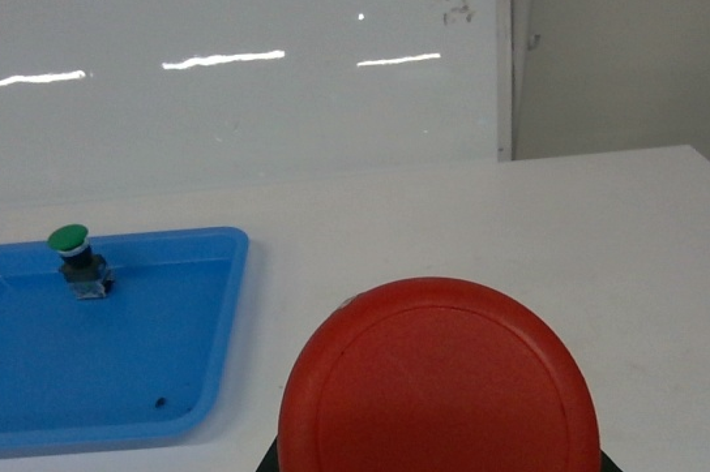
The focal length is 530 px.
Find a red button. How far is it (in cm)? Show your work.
Location: (440, 433)
Edge pixels: (279, 416), (595, 416)
Apparent size = 595 - 279 = 316 px
True size ~ 3.8 cm
Depth = focal length * true size / apparent size = 530 * 3.8 / 316 = 6.4 cm
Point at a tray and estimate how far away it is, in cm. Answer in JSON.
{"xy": [187, 359], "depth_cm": 47.7}
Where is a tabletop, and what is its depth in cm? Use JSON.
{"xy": [487, 244], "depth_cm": 59.1}
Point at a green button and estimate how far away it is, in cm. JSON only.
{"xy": [76, 257], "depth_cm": 51.1}
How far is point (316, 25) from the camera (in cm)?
66.7
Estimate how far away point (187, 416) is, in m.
0.394
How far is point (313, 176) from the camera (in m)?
0.736
